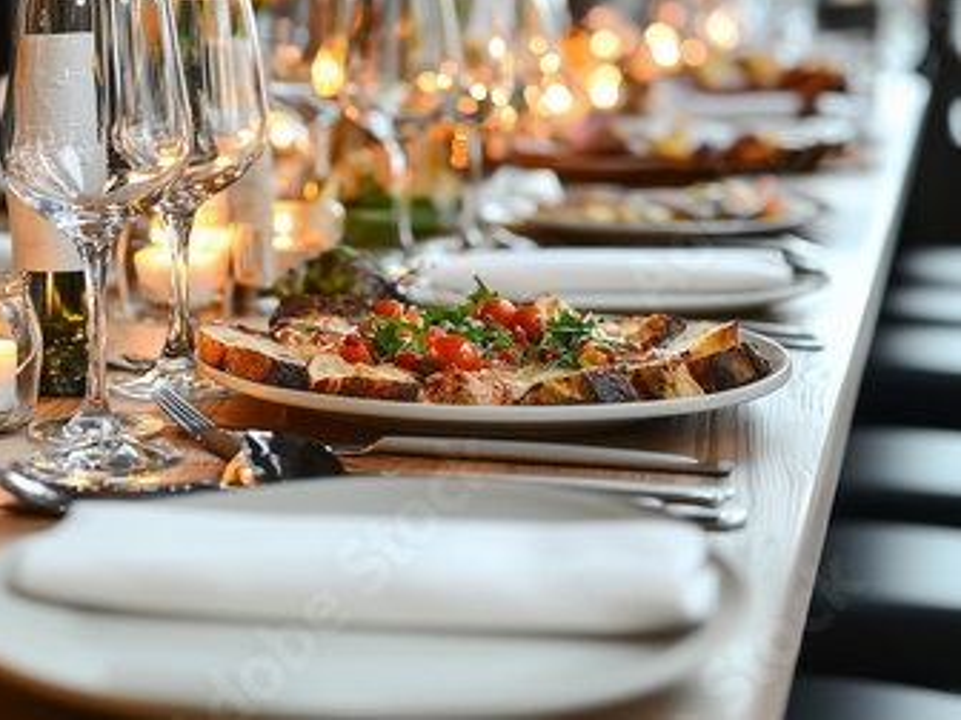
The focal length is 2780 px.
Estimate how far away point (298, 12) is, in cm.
162.3
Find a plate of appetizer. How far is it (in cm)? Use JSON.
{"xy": [490, 364], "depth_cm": 120.9}
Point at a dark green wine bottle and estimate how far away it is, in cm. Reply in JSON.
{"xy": [32, 232], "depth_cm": 126.9}
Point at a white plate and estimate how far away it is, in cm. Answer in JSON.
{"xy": [513, 415], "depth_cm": 113.6}
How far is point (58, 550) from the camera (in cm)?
91.3
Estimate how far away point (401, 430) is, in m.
1.17
